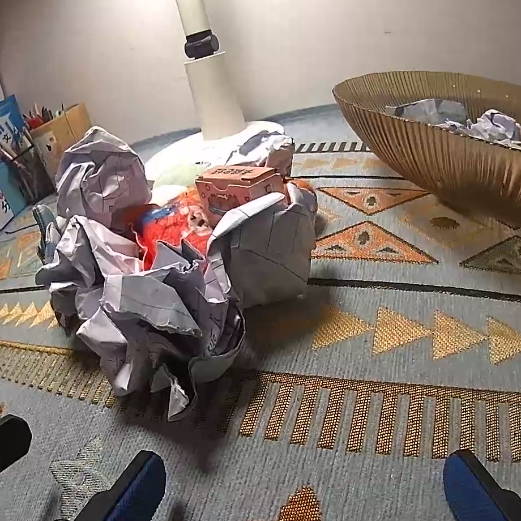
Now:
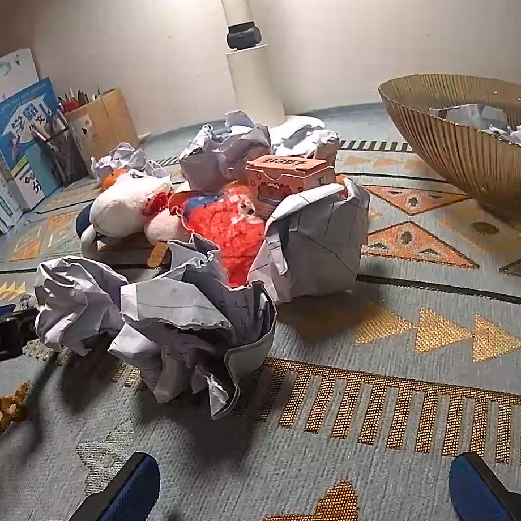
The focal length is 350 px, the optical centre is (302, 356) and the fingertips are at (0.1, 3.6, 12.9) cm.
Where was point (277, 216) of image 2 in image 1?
[218, 233]
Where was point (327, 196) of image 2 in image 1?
[267, 207]
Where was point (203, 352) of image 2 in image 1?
[169, 354]
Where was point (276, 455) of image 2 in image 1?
[238, 464]
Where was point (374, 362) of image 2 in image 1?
[332, 366]
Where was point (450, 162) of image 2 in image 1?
[404, 159]
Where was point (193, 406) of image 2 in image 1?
[155, 419]
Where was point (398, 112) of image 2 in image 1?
[351, 113]
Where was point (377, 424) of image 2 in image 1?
[336, 428]
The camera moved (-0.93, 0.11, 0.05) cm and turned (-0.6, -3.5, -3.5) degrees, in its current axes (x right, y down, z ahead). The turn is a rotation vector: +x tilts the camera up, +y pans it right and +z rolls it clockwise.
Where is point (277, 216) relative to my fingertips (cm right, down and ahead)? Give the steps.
Match in image 1: (218, 233)
Lens distortion: too large to triangulate
Depth ≈ 12.5 cm
Right of the camera ≈ -1.0 cm
Down from the camera ≈ -5.3 cm
From the fingertips = (right, down, depth) - fingertips = (-1.0, -5.3, 12.5) - (0.1, 3.6, 12.9) = (-1.1, -8.9, -0.4) cm
Between the fingers? no
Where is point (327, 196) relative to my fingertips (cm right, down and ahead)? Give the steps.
Match in image 1: (267, 207)
Lens distortion: too large to triangulate
Depth ≈ 12.9 cm
Right of the camera ≈ 1.0 cm
Down from the camera ≈ -6.4 cm
From the fingertips = (right, down, depth) - fingertips = (1.0, -6.4, 12.9) - (0.1, 3.6, 12.9) = (0.9, -10.0, 0.0) cm
Between the fingers? no
